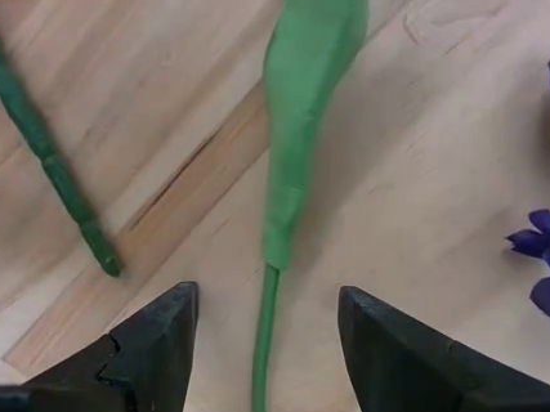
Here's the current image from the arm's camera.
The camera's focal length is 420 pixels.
In the tool frame, the up-or-down offset from the tool line to the green stem at <271, 271> is 1 centimeter up.
In this image, the purple petal at <545, 219> sits on the gripper's right.
From the lens, the purple petal at <545, 219> is about 10 centimeters away.
